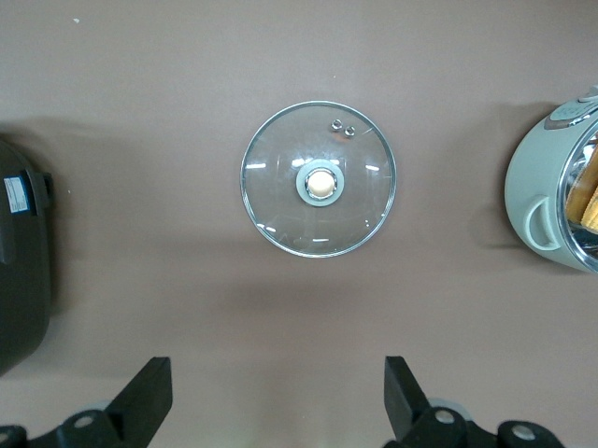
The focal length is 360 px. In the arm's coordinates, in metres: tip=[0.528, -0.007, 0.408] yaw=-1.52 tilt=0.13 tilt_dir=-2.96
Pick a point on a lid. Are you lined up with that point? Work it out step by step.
Lid: pixel (319, 173)
Spot straight below the gripper: (290, 210)
Offset right in the image ≈ 0.043 m
Offset up in the image ≈ 0.060 m
Image right, in the arm's axes = (cos(yaw), sin(yaw)) = (cos(-1.52), sin(-1.52)) = (0.051, -0.999)
Image up, in the arm's axes = (-sin(yaw), cos(yaw)) = (0.999, 0.051)
Move = offset right × image right + offset up × image up = 0.043 × (0.051, -0.999) + 0.060 × (0.999, 0.051) = (0.062, -0.040) m
Target = tip + move = (0.528, -0.007) + (0.062, -0.040) = (0.590, -0.047) m
Distance to move = √(0.062² + (-0.040)²) = 0.074 m
Lined up (within 0.02 m)? 0.074 ≥ 0.02, so no
